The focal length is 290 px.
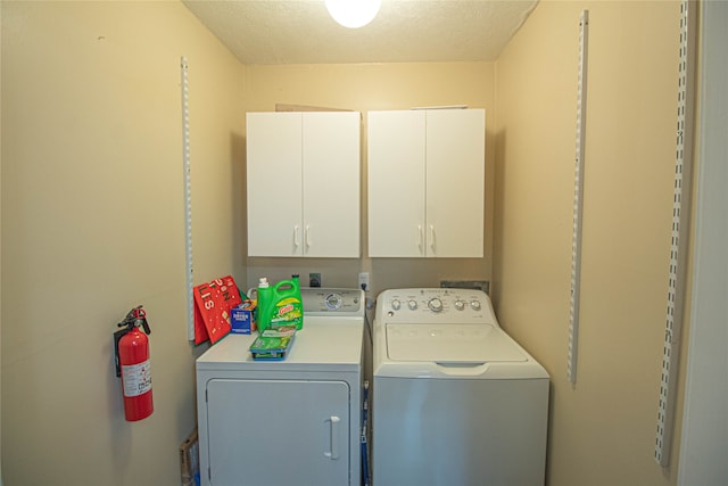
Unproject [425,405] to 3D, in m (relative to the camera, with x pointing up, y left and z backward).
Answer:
(-0.67, -0.25, -1.18)

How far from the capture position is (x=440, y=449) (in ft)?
3.90

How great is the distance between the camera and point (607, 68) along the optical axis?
2.93 ft

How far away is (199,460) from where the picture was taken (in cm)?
131

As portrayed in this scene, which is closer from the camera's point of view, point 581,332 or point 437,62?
point 581,332

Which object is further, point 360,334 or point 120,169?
point 360,334

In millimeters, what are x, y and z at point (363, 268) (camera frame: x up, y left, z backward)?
(-168, 4, -1940)

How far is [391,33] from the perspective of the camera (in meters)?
1.54

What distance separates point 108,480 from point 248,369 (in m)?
0.52

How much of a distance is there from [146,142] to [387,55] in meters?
1.39

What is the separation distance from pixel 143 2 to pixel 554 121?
1660 millimetres

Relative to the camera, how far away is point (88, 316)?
902 mm

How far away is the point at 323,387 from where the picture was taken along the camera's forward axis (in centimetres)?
123

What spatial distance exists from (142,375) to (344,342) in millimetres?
802

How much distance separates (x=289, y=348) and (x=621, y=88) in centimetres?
154

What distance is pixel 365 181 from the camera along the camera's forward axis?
6.17ft

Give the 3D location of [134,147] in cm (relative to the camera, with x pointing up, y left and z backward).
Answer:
(35, 84, -106)

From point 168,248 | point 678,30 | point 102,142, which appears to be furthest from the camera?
point 168,248

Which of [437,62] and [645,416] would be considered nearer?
[645,416]

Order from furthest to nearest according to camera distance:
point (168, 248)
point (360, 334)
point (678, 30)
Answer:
point (360, 334) > point (168, 248) > point (678, 30)

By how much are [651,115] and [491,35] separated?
1.15 meters

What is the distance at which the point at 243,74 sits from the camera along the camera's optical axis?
1.87m

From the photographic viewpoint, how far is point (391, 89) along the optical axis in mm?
1846
